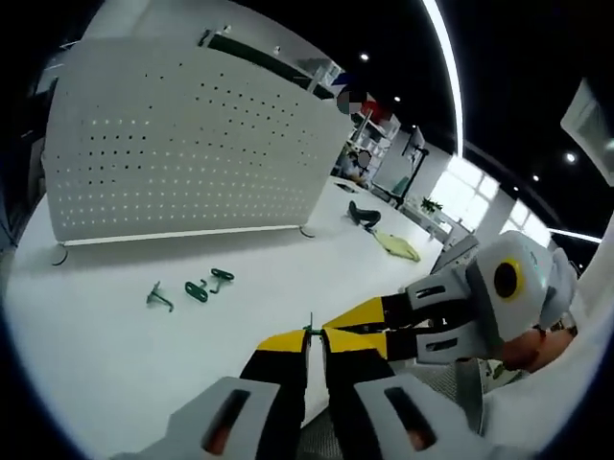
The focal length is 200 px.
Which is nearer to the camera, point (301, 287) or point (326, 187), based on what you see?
point (301, 287)

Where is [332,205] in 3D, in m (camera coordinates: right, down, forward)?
(0.104, -0.150, 1.035)

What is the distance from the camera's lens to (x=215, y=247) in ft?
1.324

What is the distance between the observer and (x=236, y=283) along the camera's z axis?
35.1cm

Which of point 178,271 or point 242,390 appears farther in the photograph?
point 178,271

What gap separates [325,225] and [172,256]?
552 mm

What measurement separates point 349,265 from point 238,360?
0.422 m

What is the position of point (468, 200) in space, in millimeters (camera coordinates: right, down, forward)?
(4251, -925, 4259)

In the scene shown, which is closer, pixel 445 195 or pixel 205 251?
pixel 205 251

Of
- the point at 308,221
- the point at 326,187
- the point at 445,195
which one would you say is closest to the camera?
the point at 308,221

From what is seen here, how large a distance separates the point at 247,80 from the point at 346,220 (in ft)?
2.427

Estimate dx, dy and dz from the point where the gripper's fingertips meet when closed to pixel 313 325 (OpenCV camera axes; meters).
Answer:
(0.004, 0.113, 0.217)

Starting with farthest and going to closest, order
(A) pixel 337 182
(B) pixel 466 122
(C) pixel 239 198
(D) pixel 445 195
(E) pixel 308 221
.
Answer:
(D) pixel 445 195 > (B) pixel 466 122 > (A) pixel 337 182 > (E) pixel 308 221 > (C) pixel 239 198

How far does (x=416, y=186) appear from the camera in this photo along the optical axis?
5.097 m

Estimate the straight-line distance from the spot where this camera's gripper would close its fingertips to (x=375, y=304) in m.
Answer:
0.051

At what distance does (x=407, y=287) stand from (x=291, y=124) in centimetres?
40.2

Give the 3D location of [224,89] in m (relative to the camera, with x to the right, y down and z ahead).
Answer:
(-0.150, -0.251, 0.260)

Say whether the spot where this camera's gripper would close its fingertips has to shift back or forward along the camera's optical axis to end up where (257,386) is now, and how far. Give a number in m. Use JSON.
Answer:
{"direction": "back", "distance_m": 0.074}

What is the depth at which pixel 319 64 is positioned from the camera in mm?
2170

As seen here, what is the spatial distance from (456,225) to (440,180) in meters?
1.320

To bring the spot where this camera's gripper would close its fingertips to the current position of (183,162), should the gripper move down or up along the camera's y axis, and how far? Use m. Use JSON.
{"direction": "up", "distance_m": 0.181}

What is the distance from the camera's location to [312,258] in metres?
0.535

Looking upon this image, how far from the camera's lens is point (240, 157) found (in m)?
0.374

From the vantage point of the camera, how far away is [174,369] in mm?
168

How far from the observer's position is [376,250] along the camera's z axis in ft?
2.548

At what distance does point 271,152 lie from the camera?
0.419 metres

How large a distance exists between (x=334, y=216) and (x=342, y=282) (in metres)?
0.451
